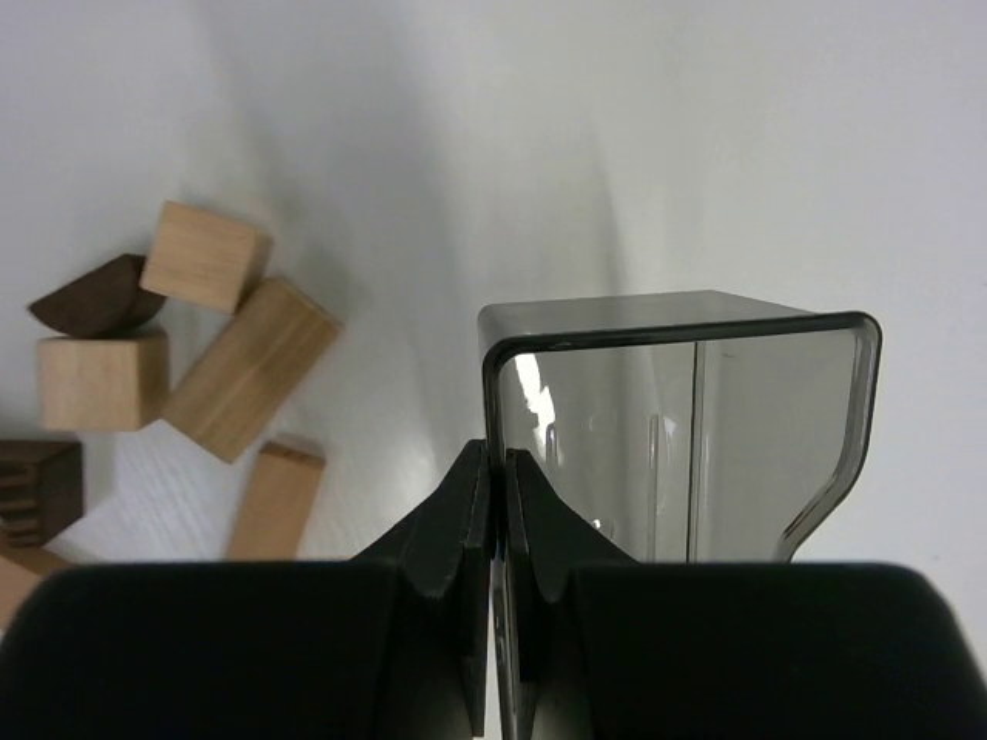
I need to know whether the tan block located at <266, 350> is narrow enough for fingers that open to 40 millimeters. Is it? Return a boolean. -> true
Considering the location of the tan block located at <266, 350>, what displacement along the camera's left/right, up/down and forward/back would the tan cube located at <207, 261> need to reach it? -> right 14 millimeters, down 28 millimeters, forward 13 millimeters
